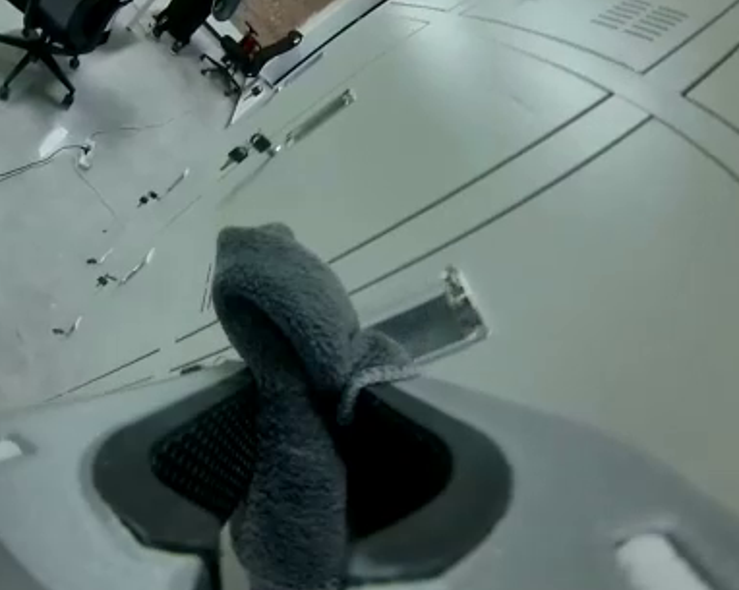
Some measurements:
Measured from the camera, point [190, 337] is 26.2 centimetres away.
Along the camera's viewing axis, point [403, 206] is 19.6 centimetres out.
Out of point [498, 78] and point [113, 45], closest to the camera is point [498, 78].
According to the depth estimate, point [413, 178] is 20.2 centimetres from the camera.
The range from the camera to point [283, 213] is 26.8 centimetres.
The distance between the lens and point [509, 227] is 15.3 centimetres.
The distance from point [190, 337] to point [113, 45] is 274.6 centimetres.
